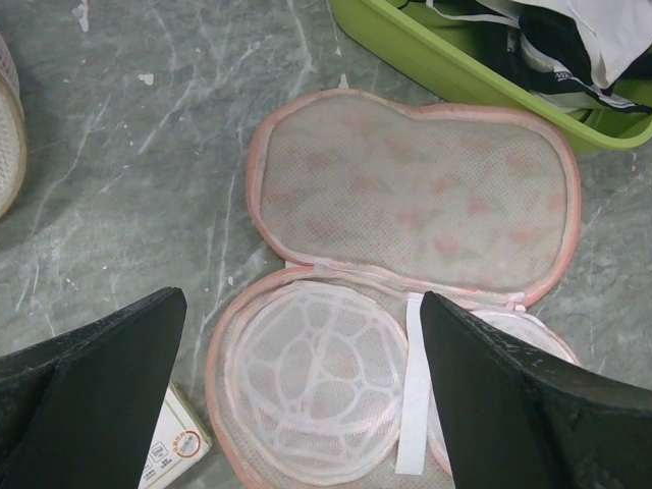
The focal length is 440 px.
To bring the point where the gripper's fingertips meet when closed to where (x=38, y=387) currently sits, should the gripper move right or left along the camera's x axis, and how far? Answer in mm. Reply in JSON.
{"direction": "left", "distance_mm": 40}

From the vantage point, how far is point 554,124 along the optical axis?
0.387 metres

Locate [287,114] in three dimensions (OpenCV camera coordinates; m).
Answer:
(-0.035, -0.118, 0.399)

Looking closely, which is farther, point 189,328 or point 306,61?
point 306,61

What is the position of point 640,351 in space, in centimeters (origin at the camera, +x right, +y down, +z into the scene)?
(31.2, 10.7, 43.6)

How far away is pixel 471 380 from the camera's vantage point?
10.1cm

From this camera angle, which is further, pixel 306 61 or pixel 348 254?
pixel 306 61

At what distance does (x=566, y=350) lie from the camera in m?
0.381

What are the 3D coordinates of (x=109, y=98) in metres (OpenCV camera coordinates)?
(-0.182, -0.123, 0.364)

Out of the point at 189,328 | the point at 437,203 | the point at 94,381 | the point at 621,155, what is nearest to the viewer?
the point at 94,381

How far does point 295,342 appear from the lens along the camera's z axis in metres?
0.349

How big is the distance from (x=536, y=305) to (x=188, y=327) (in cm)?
31.7

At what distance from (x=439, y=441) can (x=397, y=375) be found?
0.061 meters

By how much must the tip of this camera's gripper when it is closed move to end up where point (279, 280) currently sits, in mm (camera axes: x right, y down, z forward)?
(-28, 10, 192)

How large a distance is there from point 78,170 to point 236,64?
0.542 ft

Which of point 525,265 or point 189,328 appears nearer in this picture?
point 189,328

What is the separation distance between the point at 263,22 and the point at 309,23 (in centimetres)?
4.5

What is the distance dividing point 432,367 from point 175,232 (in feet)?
0.887

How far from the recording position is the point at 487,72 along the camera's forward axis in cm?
36.6

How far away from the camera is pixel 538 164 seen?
1.358 feet

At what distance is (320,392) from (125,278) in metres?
0.176

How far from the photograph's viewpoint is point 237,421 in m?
0.306

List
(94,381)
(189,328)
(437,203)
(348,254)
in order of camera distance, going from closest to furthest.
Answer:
(94,381)
(189,328)
(348,254)
(437,203)

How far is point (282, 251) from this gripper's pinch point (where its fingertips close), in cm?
21.5

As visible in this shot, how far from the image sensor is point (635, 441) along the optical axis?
0.050 m

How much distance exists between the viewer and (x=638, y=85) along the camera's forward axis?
0.447 meters

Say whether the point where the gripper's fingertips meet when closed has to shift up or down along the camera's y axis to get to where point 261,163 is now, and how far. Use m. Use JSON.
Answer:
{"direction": "up", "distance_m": 0.089}
